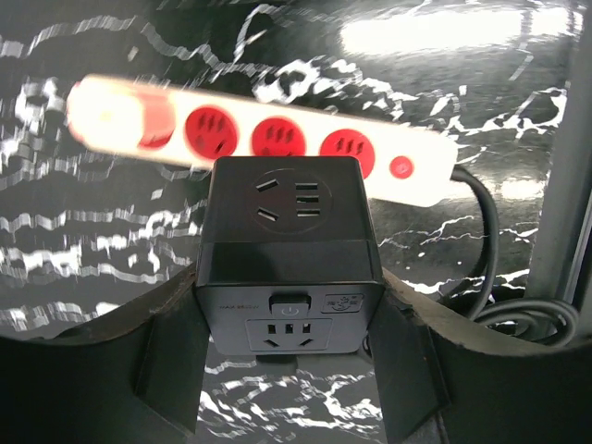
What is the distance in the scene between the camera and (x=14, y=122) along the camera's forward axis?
28.2 centimetres

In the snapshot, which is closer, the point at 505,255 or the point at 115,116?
the point at 115,116

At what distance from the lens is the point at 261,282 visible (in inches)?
4.23

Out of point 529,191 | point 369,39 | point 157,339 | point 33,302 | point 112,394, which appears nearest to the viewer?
point 112,394

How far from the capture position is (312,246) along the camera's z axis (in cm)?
11.6

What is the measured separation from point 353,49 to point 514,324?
0.247 meters

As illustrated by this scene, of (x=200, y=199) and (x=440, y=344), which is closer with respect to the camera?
(x=440, y=344)

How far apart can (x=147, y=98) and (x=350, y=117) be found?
0.429ft

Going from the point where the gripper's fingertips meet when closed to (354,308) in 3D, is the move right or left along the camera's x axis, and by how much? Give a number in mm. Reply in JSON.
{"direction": "right", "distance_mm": 21}

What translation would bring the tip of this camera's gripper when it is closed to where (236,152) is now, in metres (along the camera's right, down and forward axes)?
(-0.038, -0.068, 0.089)

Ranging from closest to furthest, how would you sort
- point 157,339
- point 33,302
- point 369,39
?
1. point 157,339
2. point 369,39
3. point 33,302

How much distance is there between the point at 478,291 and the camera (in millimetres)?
287

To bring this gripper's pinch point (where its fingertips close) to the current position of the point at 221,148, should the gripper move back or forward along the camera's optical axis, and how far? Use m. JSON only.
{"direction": "forward", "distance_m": 0.088}

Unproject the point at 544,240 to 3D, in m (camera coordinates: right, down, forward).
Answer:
(0.185, 0.012, 0.267)

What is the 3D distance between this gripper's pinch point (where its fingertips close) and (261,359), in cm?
17.4

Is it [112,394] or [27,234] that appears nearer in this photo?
[112,394]

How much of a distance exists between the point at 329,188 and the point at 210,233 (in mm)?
46

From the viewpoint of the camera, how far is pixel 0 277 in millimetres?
341

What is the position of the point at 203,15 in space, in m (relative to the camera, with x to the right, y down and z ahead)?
(-0.063, -0.140, 0.238)

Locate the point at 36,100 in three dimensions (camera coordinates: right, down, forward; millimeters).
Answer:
(-200, -96, 273)

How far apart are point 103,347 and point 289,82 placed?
222mm

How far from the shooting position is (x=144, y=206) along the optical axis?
0.967ft

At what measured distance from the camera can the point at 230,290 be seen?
10.9 centimetres

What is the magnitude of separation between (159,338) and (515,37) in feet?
0.852

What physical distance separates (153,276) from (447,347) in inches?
11.57

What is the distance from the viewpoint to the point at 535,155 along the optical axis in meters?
0.245

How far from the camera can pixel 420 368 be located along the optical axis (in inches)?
3.39
